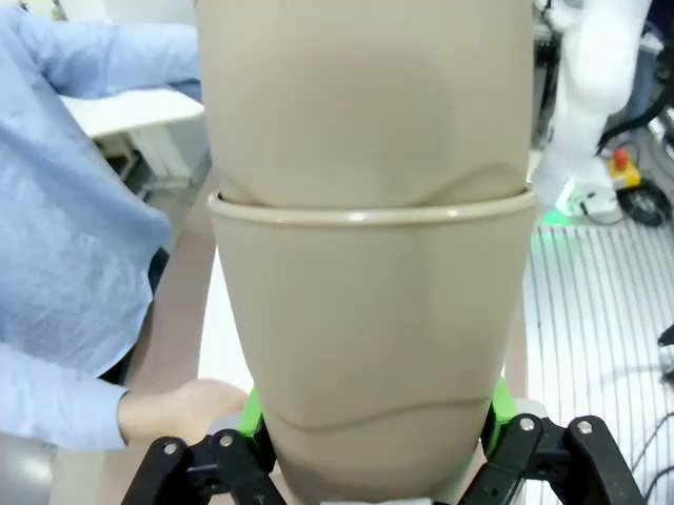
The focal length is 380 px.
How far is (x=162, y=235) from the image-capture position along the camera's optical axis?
0.702m

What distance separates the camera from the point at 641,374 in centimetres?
54.1

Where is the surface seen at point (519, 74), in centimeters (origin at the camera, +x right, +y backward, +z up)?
(3.1, -5.7, 3.6)

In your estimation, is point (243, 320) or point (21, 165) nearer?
point (243, 320)

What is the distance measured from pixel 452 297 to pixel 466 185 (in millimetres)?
21

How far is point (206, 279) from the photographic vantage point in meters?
0.627

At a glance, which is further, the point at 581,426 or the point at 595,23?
the point at 595,23

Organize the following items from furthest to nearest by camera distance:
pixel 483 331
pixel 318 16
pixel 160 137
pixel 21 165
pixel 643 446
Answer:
pixel 160 137 → pixel 643 446 → pixel 21 165 → pixel 483 331 → pixel 318 16

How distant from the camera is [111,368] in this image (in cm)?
55.8

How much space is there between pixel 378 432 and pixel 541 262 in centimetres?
73.8

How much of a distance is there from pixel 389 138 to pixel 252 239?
3.0 centimetres

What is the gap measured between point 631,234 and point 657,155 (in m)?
0.264

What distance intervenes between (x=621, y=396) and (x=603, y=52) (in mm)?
588

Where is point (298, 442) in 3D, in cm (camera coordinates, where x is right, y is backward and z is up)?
(-1.2, -9.3, -4.5)

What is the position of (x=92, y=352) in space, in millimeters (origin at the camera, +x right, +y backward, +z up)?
(-414, -520, -132)

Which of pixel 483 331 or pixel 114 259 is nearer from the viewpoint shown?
pixel 483 331

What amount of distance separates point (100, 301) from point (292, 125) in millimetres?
636

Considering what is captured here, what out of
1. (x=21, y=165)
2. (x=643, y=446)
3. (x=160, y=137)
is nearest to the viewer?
(x=21, y=165)

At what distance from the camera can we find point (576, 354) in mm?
594

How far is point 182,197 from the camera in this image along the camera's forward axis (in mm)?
2145

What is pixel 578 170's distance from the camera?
677mm

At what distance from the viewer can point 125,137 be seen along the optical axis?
89.71 inches

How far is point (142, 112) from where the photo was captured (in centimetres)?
104.7
